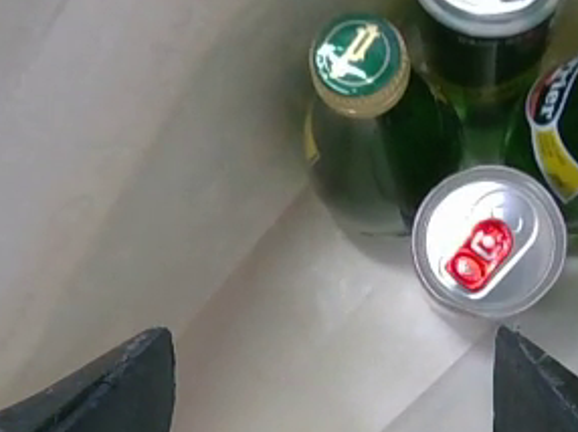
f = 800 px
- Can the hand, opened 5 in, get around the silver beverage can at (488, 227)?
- yes
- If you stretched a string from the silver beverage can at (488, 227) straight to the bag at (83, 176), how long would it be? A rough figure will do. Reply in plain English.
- The distance is about 5 in.
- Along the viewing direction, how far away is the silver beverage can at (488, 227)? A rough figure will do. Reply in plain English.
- Close to 11 in.
